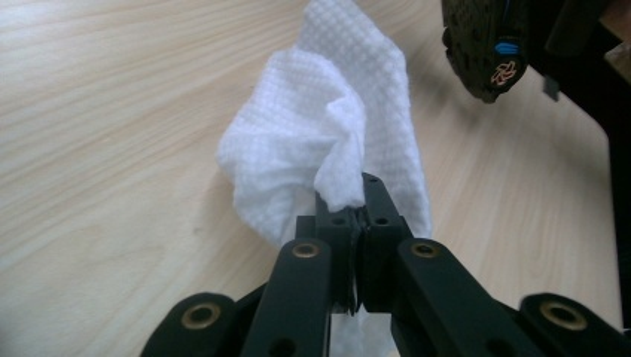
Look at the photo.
Depth comparison of pixel (584,308) and pixel (90,222): the farther is pixel (90,222).
The camera depth at the white wet wipe near (328,142) is 10.5 cm.
Looking at pixel (116,223) and pixel (350,201), what sits nearer the lens is pixel (350,201).
The camera depth at pixel (154,320) is 11.1 cm.
The z-distance from the camera to pixel (241,136) is 12.0 cm.
The direct distance between the white wet wipe near (328,142) and pixel (350,201) works out to 2.5 cm.
The depth of pixel (79,329) is 10.2 cm.
